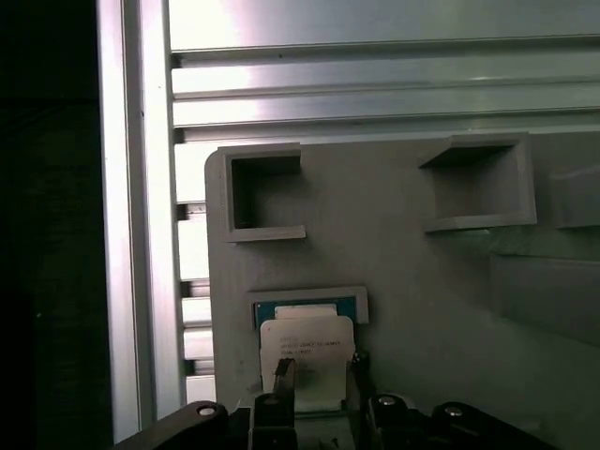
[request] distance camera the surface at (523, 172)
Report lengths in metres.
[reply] Roughly 0.15m
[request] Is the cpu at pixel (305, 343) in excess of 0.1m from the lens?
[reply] Yes
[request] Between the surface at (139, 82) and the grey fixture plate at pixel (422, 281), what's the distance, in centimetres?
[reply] Roughly 18cm
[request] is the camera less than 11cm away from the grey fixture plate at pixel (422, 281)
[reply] No
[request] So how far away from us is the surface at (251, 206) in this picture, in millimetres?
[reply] Roughly 186mm
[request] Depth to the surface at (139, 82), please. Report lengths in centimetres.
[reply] Roughly 19cm
